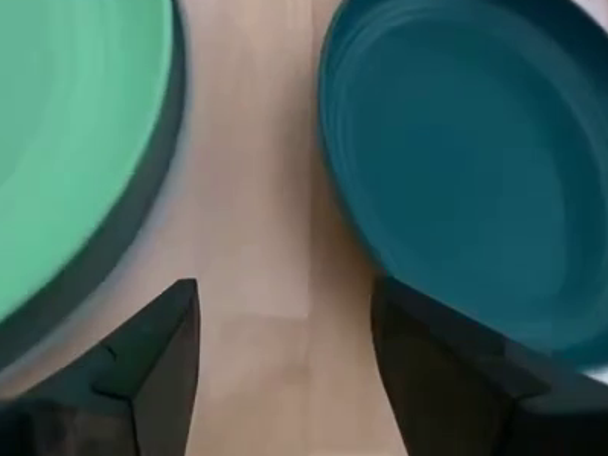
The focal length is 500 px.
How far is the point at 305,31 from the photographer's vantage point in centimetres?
23.4

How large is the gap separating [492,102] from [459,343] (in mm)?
218

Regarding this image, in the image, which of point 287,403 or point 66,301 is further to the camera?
point 287,403

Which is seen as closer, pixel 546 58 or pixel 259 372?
pixel 259 372

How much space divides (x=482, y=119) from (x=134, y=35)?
0.579ft

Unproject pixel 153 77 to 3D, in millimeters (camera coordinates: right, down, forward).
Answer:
(-49, -49, 156)

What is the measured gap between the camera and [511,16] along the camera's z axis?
0.270 metres

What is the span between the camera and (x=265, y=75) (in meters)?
0.217

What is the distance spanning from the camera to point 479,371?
0.070 meters

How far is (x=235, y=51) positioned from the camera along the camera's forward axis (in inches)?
8.40

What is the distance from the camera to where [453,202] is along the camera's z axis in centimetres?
23.7

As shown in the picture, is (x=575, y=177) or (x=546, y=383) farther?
(x=575, y=177)

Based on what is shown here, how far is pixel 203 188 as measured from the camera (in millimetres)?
189

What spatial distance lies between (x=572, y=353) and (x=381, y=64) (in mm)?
150

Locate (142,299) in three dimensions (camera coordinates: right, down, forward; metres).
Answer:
(-0.057, 0.025, 0.168)

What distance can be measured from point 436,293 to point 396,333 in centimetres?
13.0

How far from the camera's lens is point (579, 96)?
0.283m

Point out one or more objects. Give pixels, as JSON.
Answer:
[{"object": "grey plate", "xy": [136, 205]}]
